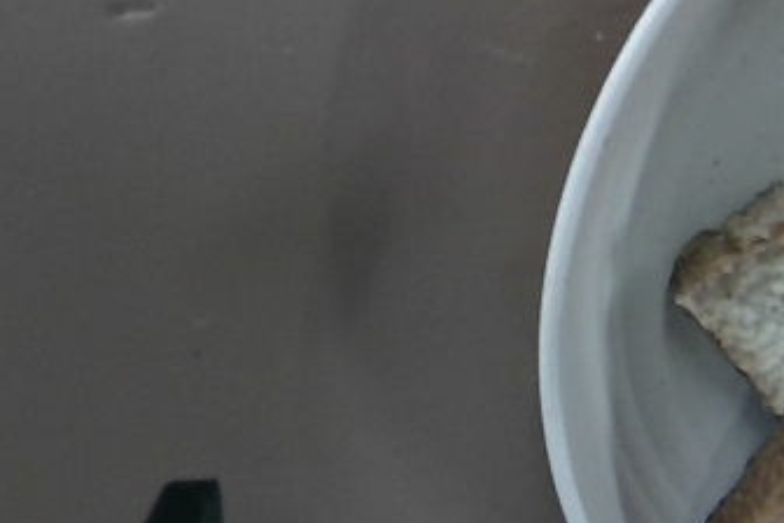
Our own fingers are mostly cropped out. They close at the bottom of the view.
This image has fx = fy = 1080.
**What horizontal-and-vertical displacement aligns the gripper with the bread at column 773, row 281?
1: left by 4 cm and down by 3 cm
2: right by 4 cm and down by 3 cm
3: left by 4 cm and up by 3 cm
4: right by 4 cm and up by 3 cm**
4

**How much farther forward along the gripper's pointing direction is the bread at column 773, row 281 than the fingertips? Round it.**
2 cm

